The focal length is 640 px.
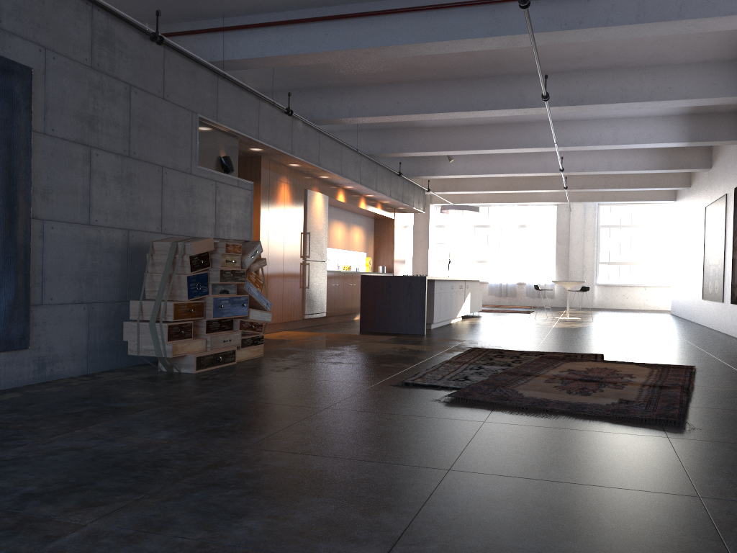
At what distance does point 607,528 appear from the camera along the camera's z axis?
2378 millimetres

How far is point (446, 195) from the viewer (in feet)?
70.6

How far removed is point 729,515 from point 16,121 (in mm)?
5308

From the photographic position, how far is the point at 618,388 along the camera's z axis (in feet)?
17.6

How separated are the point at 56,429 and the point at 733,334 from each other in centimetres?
1118

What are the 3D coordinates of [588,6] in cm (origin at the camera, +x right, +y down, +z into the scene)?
(193, -286, 640)

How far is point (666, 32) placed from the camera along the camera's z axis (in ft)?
21.2

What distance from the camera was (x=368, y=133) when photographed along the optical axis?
518 inches

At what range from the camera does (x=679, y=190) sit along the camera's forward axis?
1888 centimetres

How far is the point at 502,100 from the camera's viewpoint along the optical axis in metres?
9.51

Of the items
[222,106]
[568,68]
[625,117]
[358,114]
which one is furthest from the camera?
[625,117]

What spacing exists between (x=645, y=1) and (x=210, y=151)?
501 cm

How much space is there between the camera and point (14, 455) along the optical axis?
3150 mm

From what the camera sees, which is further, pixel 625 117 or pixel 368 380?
pixel 625 117

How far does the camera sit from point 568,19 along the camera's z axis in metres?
6.46

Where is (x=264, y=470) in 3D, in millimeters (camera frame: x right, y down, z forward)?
(-615, 845, 2991)

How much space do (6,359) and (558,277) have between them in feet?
66.8

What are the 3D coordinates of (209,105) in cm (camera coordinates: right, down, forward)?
(-217, -215, 741)

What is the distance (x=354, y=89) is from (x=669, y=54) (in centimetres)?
463

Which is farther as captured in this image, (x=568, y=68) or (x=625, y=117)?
(x=625, y=117)

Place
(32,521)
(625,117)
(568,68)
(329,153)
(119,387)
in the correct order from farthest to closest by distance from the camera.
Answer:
(625,117) → (329,153) → (568,68) → (119,387) → (32,521)

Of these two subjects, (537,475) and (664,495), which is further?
(537,475)

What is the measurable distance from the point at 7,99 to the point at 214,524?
13.3 ft
